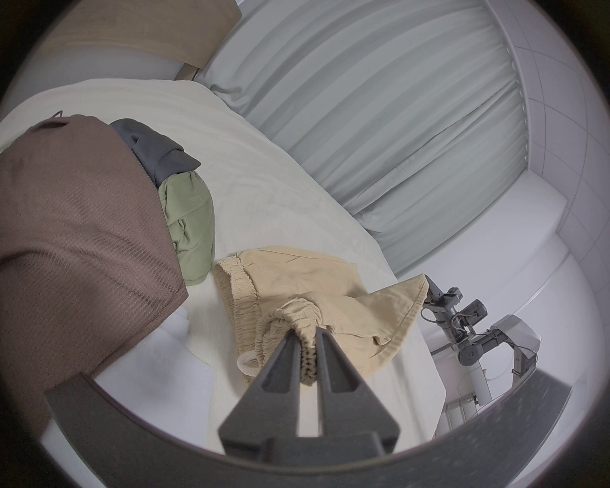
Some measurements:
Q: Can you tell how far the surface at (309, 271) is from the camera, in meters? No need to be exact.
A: about 0.31 m
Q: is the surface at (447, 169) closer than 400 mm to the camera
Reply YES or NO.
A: NO
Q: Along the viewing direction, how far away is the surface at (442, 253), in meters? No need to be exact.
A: about 1.74 m
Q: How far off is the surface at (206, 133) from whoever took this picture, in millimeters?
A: about 344 mm
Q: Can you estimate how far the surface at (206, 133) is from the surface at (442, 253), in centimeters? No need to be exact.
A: about 249 cm
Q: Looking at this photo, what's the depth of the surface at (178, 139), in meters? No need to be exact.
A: about 0.24 m
